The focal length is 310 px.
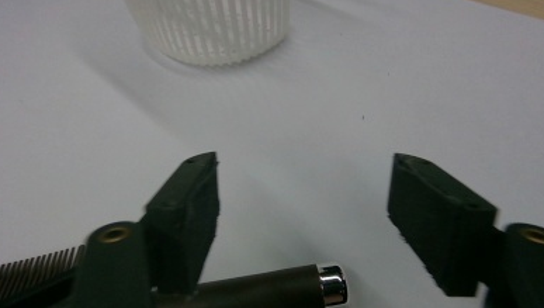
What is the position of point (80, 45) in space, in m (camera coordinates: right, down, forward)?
(-0.155, -0.088, 0.250)

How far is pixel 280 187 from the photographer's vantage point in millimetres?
161

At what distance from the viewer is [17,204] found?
165 mm

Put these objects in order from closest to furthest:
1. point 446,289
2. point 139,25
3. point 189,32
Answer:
point 446,289
point 189,32
point 139,25

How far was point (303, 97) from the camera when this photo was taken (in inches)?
7.81

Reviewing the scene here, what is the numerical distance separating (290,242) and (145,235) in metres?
0.09

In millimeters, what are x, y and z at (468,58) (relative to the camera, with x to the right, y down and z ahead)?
(137, -66, 209)

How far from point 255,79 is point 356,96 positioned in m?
0.07

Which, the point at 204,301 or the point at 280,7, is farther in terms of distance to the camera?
the point at 280,7

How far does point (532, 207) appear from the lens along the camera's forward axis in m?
0.15

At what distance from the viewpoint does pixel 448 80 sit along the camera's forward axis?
7.80 inches

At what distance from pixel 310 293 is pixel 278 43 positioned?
17.9 centimetres

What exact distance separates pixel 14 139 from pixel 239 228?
159mm

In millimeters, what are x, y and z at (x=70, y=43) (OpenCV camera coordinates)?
(-164, -90, 251)

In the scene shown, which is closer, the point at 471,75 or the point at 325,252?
the point at 325,252

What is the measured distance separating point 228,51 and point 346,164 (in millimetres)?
111

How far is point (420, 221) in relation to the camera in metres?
0.08

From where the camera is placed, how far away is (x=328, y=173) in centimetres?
16.4

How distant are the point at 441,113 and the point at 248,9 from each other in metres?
0.14

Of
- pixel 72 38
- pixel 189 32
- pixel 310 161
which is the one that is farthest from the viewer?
pixel 72 38

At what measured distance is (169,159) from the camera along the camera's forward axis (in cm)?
17.7

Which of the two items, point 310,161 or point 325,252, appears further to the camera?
point 310,161

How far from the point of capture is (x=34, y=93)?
21.8cm
